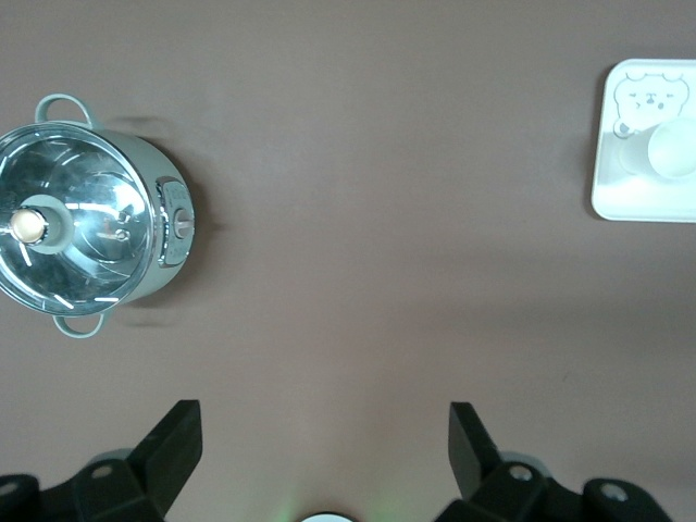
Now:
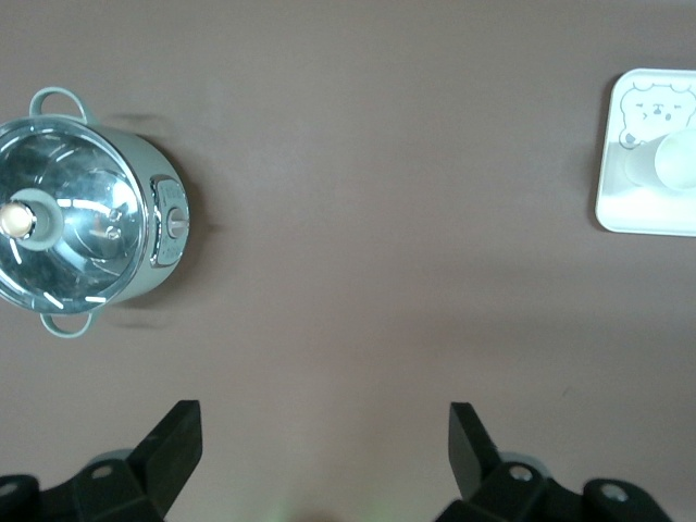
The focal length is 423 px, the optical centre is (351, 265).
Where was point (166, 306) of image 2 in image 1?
[174, 304]
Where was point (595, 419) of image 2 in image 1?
[595, 402]
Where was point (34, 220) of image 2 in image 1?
[46, 225]
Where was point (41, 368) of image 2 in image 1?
[54, 368]
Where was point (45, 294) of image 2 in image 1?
[55, 296]
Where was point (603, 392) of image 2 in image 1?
[601, 375]
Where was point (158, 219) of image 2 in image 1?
[165, 219]
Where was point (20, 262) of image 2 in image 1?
[30, 266]
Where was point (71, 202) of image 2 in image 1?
[78, 206]
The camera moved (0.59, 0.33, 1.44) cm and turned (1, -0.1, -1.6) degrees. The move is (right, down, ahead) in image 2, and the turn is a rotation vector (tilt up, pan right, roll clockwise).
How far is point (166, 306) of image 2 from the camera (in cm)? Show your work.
Same point in image 1: (174, 304)
Lens distortion: small
Corrected for the turn = (174, 304) rotated by (-1, 0.1, 1.6) degrees = (173, 306)
Parallax in x = 173 - 166 = 7 px, too small to triangulate
Depth ~ 65.7 cm
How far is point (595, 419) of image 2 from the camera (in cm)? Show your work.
Same point in image 1: (595, 402)
Lens distortion: small
Corrected for the turn = (595, 402) rotated by (-1, 0.1, 1.6) degrees = (593, 417)
Parallax in x = 593 - 595 = -2 px, too small to triangulate
Depth ~ 65.0 cm
